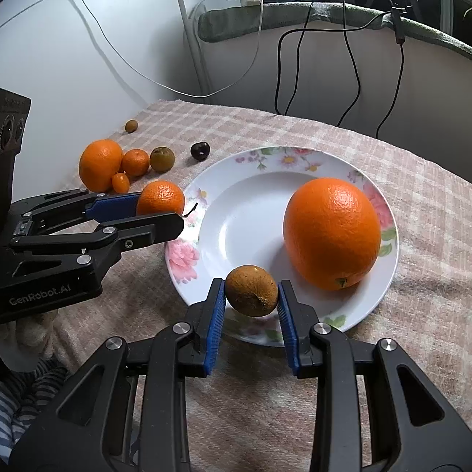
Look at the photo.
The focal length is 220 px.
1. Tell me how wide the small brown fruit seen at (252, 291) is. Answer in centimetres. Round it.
Measured across, the small brown fruit seen at (252, 291) comes to 3 centimetres.
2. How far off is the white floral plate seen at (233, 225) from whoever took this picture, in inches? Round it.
The range from the camera to the white floral plate seen at (233, 225) is 8 inches.
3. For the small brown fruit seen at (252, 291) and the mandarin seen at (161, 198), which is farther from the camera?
Looking at the small brown fruit seen at (252, 291) and the mandarin seen at (161, 198), the one further back is the mandarin.
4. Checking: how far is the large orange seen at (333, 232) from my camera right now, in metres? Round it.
The camera sees the large orange seen at (333, 232) at a depth of 0.11 metres.
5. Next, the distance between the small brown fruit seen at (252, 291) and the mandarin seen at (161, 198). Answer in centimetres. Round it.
Between the small brown fruit seen at (252, 291) and the mandarin seen at (161, 198), the distance is 8 centimetres.
